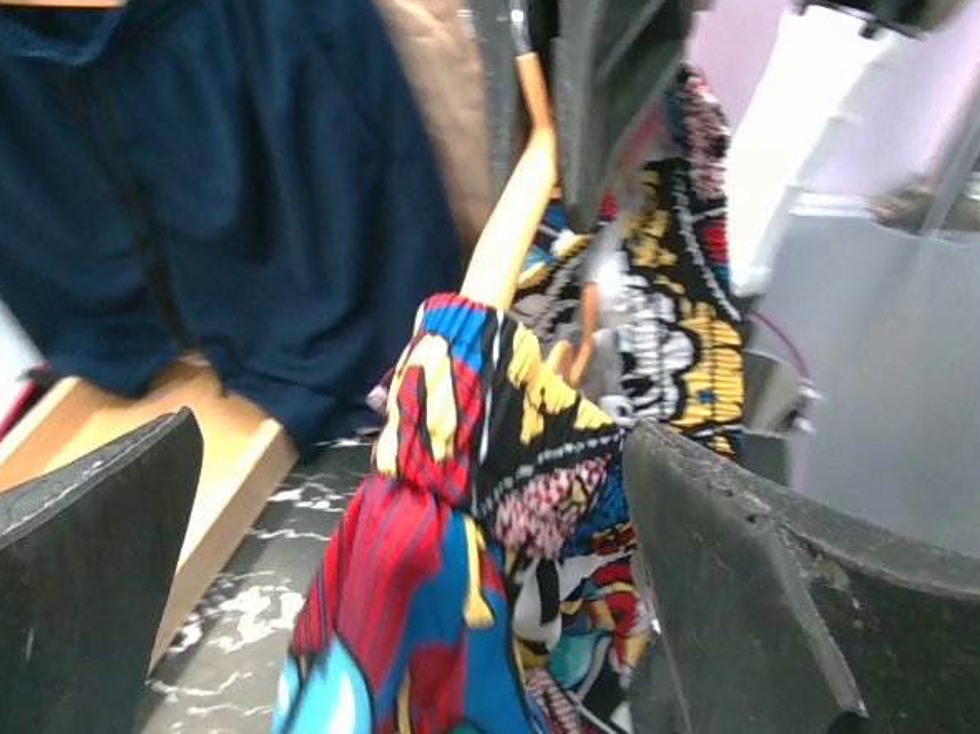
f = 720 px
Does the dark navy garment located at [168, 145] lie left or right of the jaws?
Left, no doubt.
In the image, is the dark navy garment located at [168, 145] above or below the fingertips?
The dark navy garment located at [168, 145] appears above the fingertips in the image.
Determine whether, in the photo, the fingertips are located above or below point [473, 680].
In the photo, the fingertips are above point [473, 680].
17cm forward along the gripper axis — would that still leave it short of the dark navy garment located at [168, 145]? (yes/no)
Yes.
